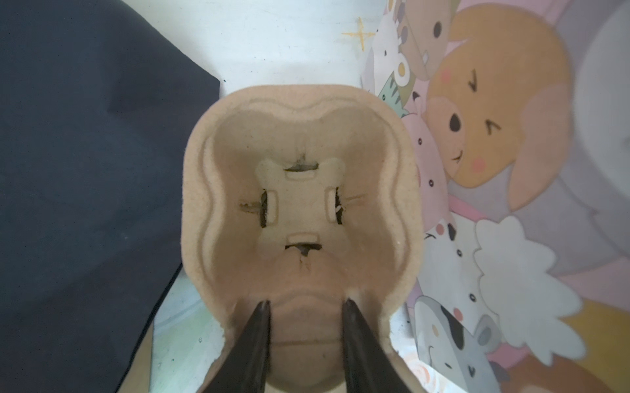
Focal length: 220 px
Is point column 415, row 22 further back in the scene than point column 499, row 26?
(A) Yes
(B) No
Answer: (A)
What's the depth of point column 188, row 17 in this frame?
(A) 91cm
(B) 43cm
(C) 20cm
(D) 10cm
Answer: (C)
Quick sanity check: point column 226, row 83 more than 50cm out from the camera?
(A) Yes
(B) No
Answer: (B)
Who is nearer to the camera, point column 165, row 26 or point column 520, row 379?
(A) point column 165, row 26
(B) point column 520, row 379
Answer: (B)
How far away from the viewer does point column 144, row 347 sit?
(A) 21cm
(B) 9cm
(C) 14cm
(D) 34cm
Answer: (C)
